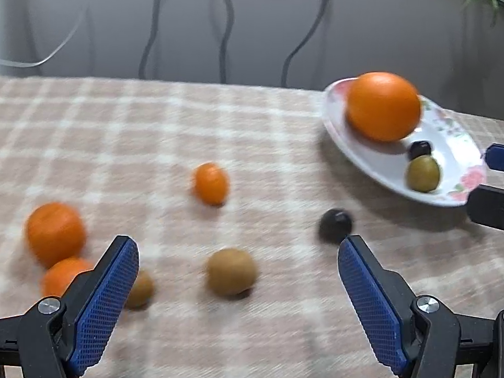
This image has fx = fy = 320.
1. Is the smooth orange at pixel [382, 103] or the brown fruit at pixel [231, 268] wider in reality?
The smooth orange
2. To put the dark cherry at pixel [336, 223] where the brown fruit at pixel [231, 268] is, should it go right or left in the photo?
Left
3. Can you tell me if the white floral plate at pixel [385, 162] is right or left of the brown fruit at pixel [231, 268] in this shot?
Right
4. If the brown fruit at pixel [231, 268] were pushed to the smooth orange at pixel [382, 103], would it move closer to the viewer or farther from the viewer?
Farther
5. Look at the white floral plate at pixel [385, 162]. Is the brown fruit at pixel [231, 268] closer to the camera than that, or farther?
Closer
